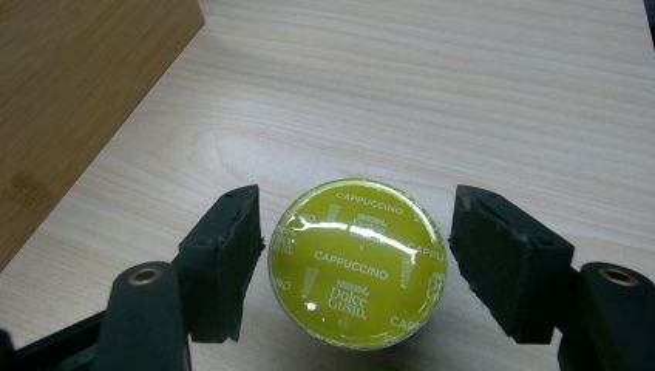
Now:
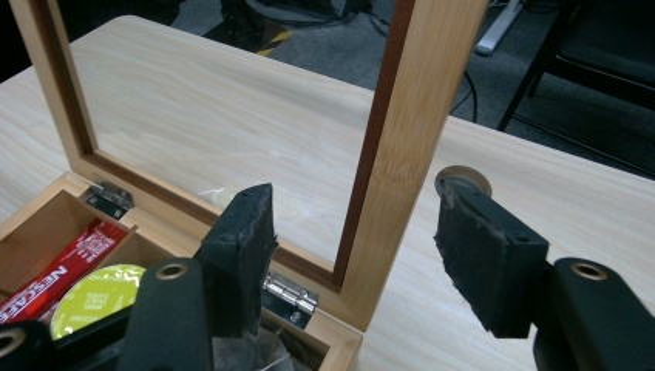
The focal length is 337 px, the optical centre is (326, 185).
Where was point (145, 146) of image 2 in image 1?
out of view
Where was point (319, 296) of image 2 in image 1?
out of view
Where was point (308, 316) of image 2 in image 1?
out of view
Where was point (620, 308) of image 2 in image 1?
on the gripper
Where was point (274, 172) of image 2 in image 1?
out of view
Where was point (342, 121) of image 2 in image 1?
out of view
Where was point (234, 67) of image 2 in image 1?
out of view
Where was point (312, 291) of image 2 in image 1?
out of view
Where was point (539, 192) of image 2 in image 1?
out of view
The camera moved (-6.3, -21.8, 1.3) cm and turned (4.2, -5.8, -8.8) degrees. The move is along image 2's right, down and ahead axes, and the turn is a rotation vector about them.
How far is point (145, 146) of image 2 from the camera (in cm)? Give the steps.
Same point in image 1: out of view, so can't triangulate
Estimated depth ≈ 34.6 cm
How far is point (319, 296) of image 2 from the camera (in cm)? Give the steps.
Same point in image 1: out of view, so can't triangulate
Estimated depth ≈ 17.1 cm
